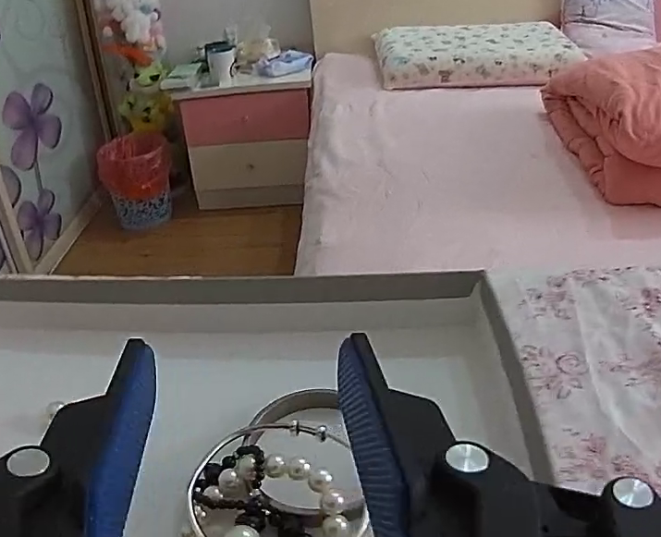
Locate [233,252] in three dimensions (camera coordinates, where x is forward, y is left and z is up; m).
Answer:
(1.754, 0.300, 0.048)

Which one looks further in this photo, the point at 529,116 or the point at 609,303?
the point at 529,116

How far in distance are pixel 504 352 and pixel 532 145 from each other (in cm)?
111.2

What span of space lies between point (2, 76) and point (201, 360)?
156.1 cm

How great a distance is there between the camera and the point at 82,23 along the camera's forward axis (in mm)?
1889

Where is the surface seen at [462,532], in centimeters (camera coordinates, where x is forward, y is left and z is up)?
(7.1, -1.9, -3.6)

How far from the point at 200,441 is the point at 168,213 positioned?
1807mm

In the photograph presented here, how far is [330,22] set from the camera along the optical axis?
188.3 centimetres

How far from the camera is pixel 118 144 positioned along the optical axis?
1891mm

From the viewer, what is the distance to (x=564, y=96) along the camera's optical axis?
1258mm

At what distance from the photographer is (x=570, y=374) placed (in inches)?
10.12

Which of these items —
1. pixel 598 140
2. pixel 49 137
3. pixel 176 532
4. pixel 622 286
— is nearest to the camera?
pixel 176 532

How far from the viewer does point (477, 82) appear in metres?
1.56

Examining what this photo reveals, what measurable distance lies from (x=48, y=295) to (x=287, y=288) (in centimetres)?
13.5

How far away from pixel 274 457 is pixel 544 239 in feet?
2.69

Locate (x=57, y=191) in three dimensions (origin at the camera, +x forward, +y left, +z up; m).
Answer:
(1.771, 0.922, 0.251)

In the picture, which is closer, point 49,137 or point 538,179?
point 538,179

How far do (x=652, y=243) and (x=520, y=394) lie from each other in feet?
2.73

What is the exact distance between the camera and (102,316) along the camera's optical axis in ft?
0.96

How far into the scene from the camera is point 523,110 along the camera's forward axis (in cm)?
140.3

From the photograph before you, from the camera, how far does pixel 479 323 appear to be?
0.27 m

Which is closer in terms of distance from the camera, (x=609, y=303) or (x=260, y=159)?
(x=609, y=303)

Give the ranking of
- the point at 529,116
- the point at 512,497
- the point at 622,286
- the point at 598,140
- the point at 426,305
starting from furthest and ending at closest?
the point at 529,116
the point at 598,140
the point at 622,286
the point at 426,305
the point at 512,497
